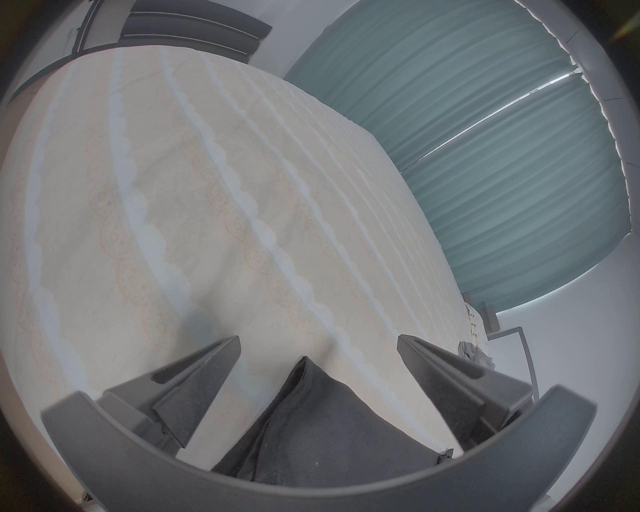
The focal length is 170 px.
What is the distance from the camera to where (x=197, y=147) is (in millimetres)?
116

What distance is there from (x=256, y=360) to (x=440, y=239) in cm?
172.8

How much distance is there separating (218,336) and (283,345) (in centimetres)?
4.6

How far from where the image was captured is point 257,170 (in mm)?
157

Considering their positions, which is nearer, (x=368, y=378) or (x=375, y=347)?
(x=368, y=378)

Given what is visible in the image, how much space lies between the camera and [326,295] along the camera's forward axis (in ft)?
0.526

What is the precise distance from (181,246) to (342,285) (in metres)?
0.147

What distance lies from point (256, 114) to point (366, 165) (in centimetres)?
34.9

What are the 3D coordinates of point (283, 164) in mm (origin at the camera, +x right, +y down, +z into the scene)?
(-43, -109, 189)

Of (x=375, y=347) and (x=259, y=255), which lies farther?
(x=375, y=347)

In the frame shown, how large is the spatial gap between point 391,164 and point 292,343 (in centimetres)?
113.3

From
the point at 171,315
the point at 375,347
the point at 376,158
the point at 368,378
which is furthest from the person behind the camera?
the point at 376,158

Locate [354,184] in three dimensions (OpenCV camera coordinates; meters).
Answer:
(0.069, -0.138, 0.316)

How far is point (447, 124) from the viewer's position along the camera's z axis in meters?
0.962

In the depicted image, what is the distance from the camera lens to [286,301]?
13.0cm

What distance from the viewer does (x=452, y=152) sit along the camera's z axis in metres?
1.041

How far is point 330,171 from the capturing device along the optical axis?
0.880 ft

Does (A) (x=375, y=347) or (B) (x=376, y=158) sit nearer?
(A) (x=375, y=347)

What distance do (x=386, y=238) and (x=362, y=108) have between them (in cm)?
164.2

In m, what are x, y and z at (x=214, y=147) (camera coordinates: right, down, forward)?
(-0.098, -0.101, 0.129)

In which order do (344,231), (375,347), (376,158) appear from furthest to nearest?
(376,158)
(344,231)
(375,347)

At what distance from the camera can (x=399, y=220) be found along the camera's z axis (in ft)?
1.429

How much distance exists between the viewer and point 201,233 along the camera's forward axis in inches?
4.01
